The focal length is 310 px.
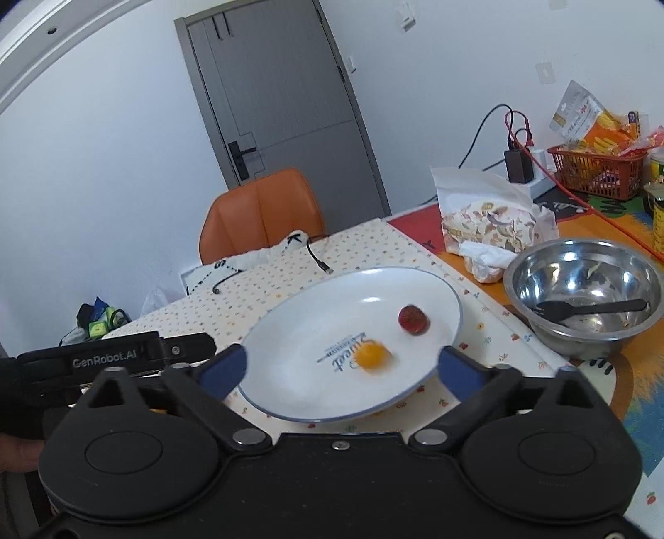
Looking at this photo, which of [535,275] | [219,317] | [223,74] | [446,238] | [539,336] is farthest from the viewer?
[223,74]

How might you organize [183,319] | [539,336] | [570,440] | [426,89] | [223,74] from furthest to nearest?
[223,74]
[426,89]
[183,319]
[539,336]
[570,440]

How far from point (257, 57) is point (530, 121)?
1556 mm

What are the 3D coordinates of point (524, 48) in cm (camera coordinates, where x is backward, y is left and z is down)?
(-51.1, -45.3, -55.8)

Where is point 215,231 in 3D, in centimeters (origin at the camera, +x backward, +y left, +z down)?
(-103.1, 44.8, -15.1)

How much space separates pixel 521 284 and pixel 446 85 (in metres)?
0.955

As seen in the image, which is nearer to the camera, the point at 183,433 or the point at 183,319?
the point at 183,433

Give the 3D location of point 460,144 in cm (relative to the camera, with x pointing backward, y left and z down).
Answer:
(-98.8, -42.9, -46.3)

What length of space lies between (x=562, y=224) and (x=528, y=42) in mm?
514

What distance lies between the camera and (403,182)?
63.12 inches

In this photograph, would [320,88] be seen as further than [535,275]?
Yes

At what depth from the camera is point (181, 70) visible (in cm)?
135.8

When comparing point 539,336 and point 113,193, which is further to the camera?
point 113,193

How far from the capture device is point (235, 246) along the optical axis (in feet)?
3.467

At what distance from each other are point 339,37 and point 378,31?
1.702ft

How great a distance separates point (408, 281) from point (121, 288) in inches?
79.96

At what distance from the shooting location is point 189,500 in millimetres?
36

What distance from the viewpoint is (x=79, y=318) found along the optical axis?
58.95 inches

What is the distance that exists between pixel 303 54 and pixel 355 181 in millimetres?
879

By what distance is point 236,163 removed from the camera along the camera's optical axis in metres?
1.642

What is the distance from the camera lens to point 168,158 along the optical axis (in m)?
1.527

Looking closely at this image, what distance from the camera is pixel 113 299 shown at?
65.56 inches

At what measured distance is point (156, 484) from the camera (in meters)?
0.037
